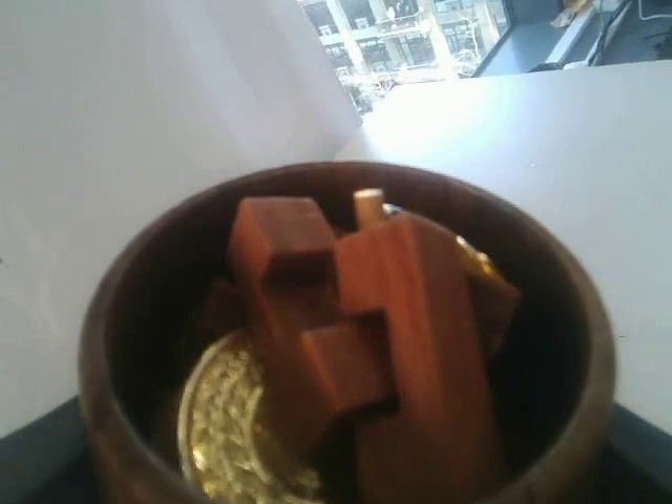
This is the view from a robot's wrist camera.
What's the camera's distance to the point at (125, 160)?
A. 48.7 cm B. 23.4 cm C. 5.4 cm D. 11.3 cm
A. 48.7 cm
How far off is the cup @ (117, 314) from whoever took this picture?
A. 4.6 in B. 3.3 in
B. 3.3 in
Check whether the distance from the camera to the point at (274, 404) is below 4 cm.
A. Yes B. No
B. No
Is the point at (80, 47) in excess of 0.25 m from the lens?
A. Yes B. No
A. Yes
